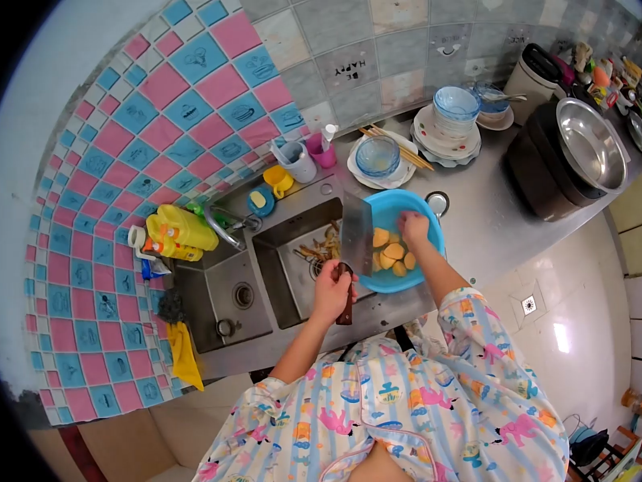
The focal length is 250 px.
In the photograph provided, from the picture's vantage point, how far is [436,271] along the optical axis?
44.1 centimetres

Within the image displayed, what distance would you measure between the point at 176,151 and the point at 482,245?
0.891 m

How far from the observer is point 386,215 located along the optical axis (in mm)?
622

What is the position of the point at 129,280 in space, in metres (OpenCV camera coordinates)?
(-0.709, 0.138, 0.692)

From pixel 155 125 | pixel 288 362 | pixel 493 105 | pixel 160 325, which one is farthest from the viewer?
pixel 160 325

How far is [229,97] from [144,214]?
480mm

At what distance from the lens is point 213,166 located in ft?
2.225

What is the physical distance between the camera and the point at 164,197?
0.738 metres

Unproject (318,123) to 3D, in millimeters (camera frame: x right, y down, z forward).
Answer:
(-16, -342, 664)

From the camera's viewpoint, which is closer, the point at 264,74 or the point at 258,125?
the point at 264,74

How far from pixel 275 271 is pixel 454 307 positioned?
2.039 ft

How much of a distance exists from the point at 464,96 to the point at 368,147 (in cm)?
31.8

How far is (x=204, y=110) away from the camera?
0.468 meters

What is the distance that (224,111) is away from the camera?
49.8cm

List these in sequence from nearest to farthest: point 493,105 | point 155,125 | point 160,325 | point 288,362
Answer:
point 288,362, point 155,125, point 493,105, point 160,325

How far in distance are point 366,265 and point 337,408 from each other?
0.338 m

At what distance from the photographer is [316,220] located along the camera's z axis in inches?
37.16

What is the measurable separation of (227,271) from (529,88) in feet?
4.476

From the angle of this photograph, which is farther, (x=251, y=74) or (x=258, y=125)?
(x=258, y=125)

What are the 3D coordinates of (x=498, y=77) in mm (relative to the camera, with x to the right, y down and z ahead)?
(646, -634, 593)

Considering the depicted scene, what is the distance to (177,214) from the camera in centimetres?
65.5

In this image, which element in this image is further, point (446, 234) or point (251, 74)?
point (446, 234)

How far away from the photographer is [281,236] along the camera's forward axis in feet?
3.129
